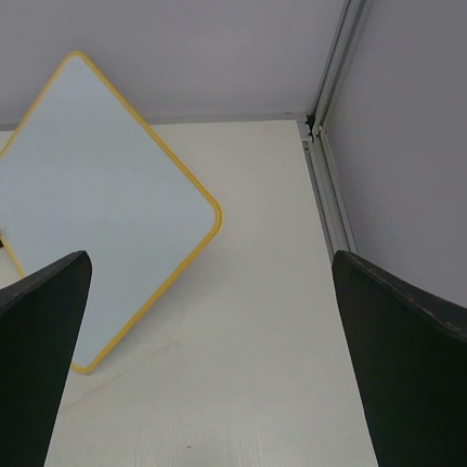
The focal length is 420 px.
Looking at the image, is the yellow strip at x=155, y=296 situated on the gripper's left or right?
I'm going with left.

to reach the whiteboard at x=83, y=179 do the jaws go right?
No.

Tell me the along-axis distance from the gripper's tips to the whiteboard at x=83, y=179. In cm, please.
Looks like 30.4 centimeters.

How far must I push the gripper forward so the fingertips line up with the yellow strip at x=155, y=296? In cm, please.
Approx. 15.9 centimeters.

